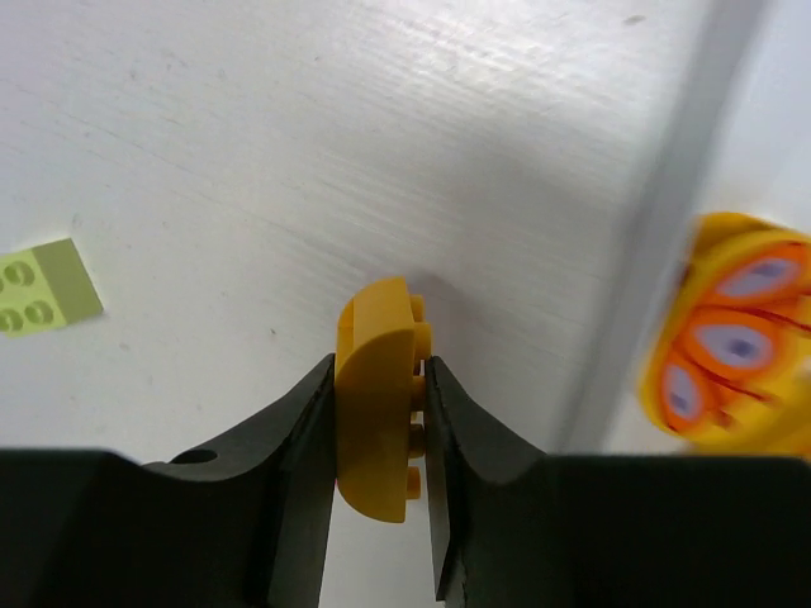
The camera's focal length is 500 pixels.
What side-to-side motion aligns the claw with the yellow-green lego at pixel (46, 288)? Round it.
5 in left
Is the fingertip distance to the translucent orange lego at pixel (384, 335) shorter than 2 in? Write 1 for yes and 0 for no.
1
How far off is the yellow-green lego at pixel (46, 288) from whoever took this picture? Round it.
7 in
